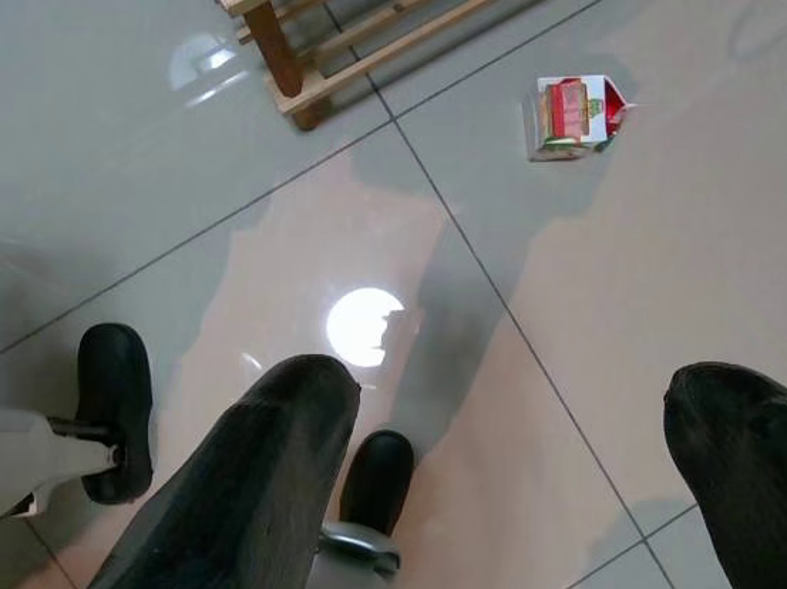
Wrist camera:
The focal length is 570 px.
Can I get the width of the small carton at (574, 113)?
10.7cm

